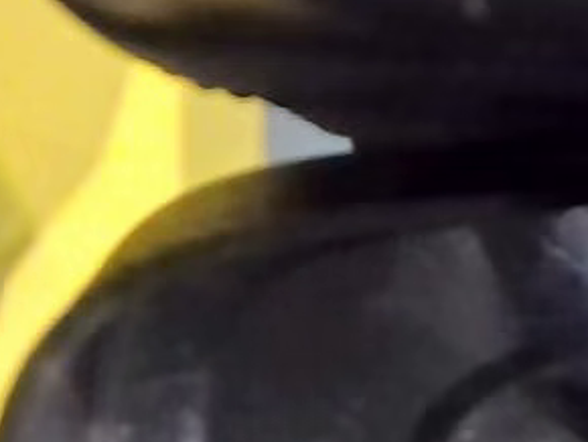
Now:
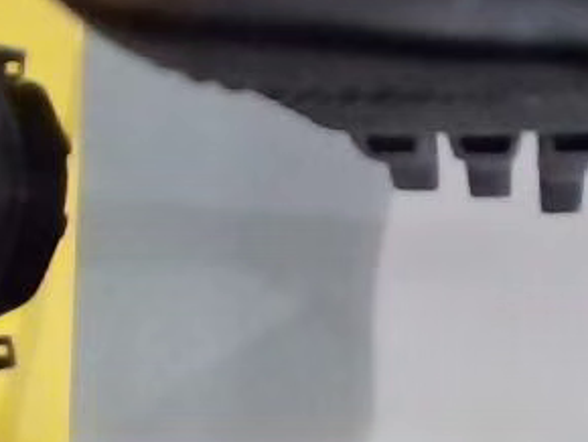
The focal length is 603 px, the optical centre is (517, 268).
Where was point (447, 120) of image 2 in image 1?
on the gripper
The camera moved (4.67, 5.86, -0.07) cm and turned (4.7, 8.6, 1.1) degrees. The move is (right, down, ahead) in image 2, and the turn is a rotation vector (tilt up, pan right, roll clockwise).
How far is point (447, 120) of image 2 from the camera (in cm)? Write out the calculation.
Match in image 1: it moves with the camera, so can't triangulate
Depth ≈ 7.6 cm
